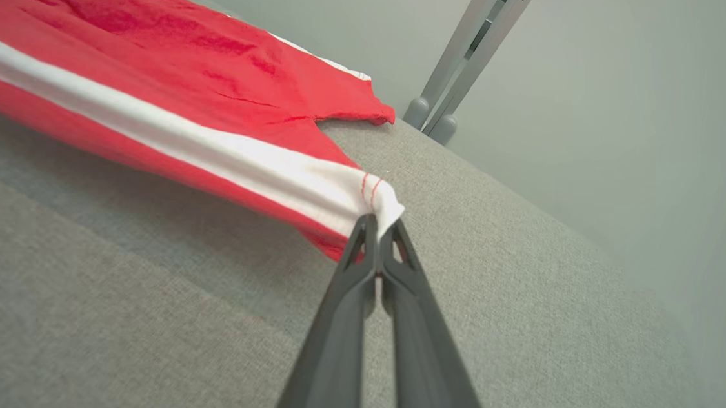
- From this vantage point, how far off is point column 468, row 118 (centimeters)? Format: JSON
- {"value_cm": 64.1}
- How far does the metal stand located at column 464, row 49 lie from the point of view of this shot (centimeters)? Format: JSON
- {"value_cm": 56.0}
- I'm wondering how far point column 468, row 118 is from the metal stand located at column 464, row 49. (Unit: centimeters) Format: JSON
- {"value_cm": 13.5}
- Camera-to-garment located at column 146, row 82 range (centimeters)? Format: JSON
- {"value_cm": 20.2}
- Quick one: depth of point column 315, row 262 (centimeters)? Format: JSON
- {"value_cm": 22.0}
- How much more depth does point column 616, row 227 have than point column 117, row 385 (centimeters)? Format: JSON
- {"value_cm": 47.4}
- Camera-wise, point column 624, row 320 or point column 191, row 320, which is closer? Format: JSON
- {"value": "point column 191, row 320"}
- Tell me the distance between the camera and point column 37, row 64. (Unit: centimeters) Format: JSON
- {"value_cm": 15.4}
